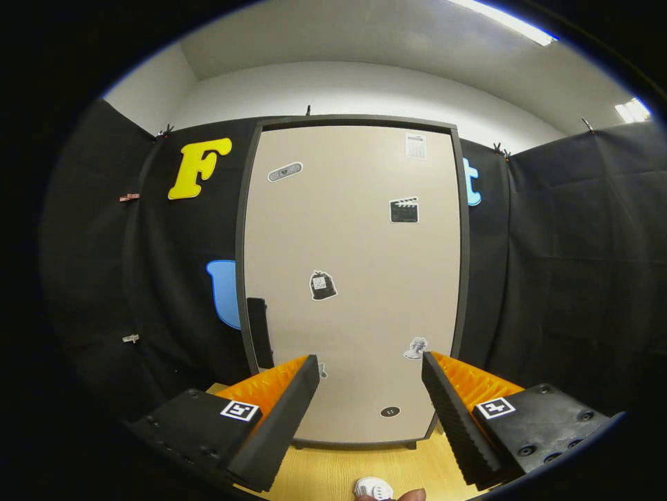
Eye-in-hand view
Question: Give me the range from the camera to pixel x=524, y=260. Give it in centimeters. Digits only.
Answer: 72.5

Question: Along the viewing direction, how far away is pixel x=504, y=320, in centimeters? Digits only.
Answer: 77.0

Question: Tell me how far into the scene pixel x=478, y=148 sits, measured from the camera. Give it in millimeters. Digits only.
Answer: 780

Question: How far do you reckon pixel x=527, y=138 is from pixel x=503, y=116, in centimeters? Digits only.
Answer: 23.6

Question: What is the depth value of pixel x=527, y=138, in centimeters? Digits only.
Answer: 89.1

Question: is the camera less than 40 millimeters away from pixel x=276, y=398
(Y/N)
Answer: N

